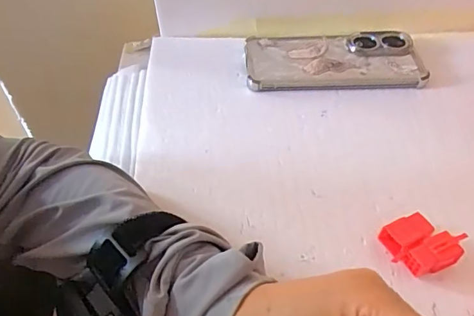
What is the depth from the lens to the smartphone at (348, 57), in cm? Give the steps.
Opposite edges: (244, 62), (420, 59)
True span parallel to the image plane ≈ 17.1 cm
Span in the image = √((420 − 244)² + (62 − 59)²) = 176 px
Focal length ≈ 450 px
Distance from the camera = focal length × true span / span in the image = 450 × 17.1 / 176 = 43.7 cm
